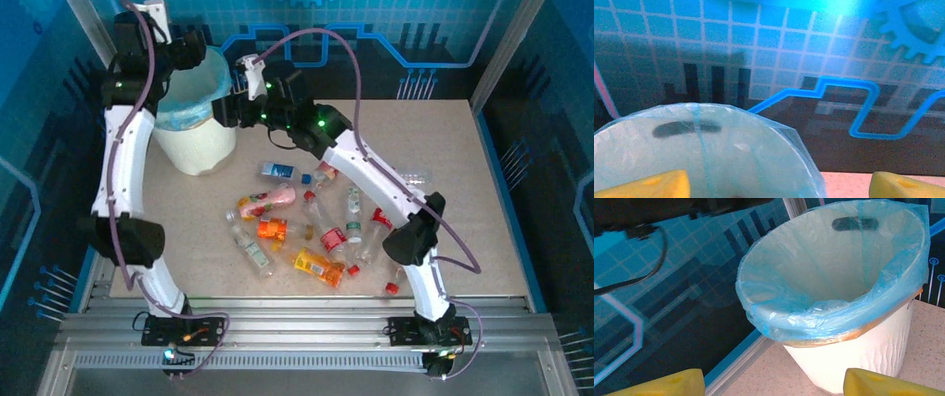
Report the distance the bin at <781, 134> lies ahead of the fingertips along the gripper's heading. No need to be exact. Estimated 0.16 m.
